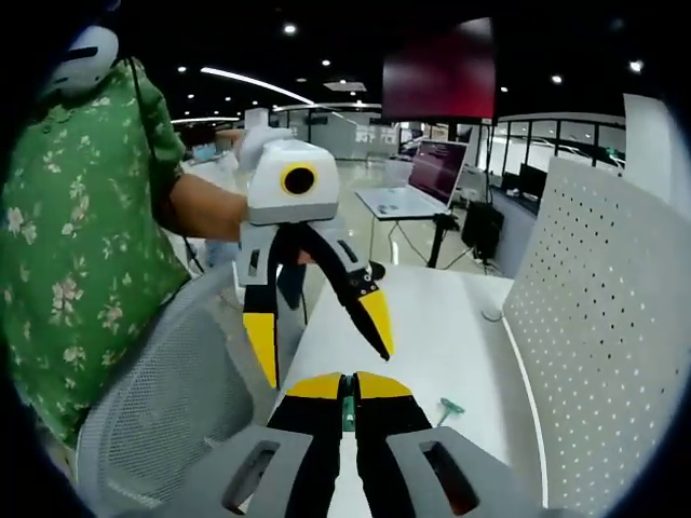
Okay, pixel (288, 93) versus pixel (274, 217): which one's closer to the camera?
Answer: pixel (274, 217)
Measured from the camera, is pixel (402, 242) farther than pixel (492, 392)?
Answer: yes
depth of pixel (468, 416)
In cm, please.
Answer: 25 centimetres
